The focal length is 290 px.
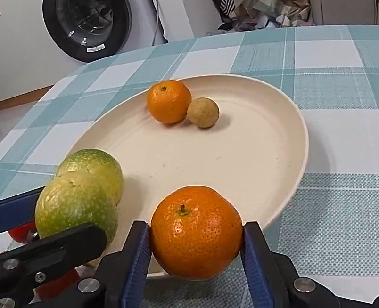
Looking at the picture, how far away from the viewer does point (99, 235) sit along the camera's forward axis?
13.0 cm

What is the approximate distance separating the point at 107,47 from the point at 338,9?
0.947m

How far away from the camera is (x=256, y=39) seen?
1.205ft

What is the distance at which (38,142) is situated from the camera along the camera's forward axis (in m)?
0.344

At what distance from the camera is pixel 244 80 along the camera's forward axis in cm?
24.1

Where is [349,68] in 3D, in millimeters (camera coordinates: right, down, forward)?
(165, -89, 258)

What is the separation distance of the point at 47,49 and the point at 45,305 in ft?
5.598

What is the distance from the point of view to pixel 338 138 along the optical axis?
0.197 meters

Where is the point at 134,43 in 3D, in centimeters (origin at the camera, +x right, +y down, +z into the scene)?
(-24.5, -49.0, 119.9)

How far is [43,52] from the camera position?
146.9 cm

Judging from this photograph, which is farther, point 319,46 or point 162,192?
point 319,46

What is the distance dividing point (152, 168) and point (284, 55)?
0.206 metres

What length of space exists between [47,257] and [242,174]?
135 millimetres

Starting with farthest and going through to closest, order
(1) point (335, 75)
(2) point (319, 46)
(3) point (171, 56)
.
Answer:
(3) point (171, 56) > (2) point (319, 46) > (1) point (335, 75)

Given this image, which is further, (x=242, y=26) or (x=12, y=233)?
(x=242, y=26)

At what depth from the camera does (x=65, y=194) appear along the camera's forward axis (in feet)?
0.471

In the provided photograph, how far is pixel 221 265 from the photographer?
10.7 cm
